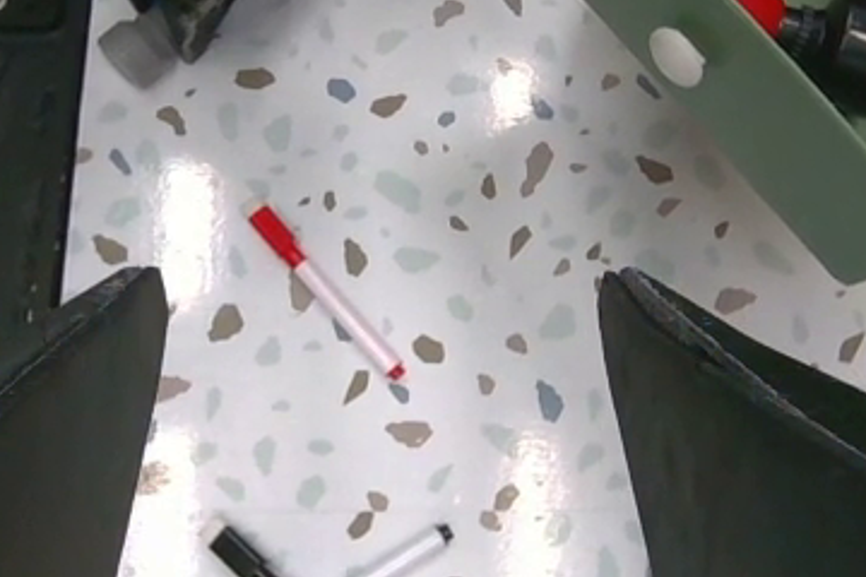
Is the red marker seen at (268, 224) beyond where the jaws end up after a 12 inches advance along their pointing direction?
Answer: no
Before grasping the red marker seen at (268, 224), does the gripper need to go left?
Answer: yes
